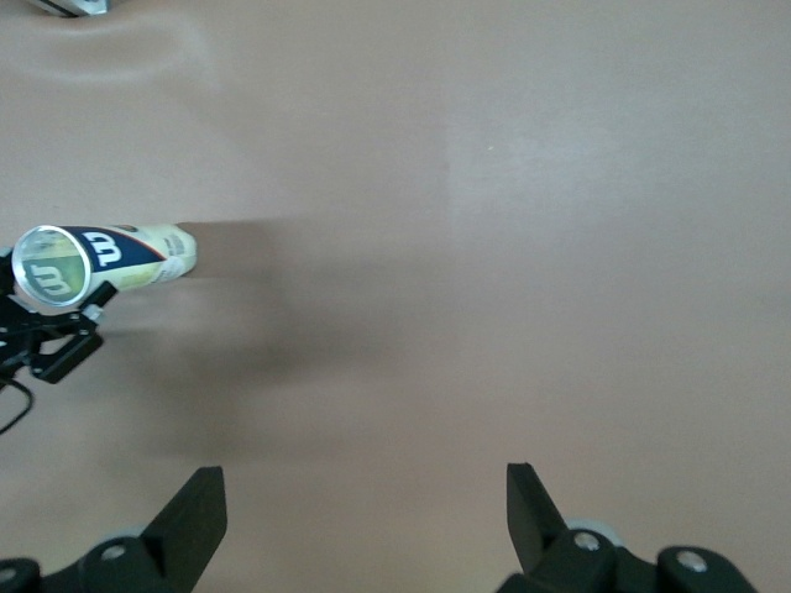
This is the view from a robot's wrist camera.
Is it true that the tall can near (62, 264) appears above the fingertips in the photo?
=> Yes.
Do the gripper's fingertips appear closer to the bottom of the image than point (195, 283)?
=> Yes.
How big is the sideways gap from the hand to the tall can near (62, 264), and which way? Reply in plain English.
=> Around 312 millimeters to the left.
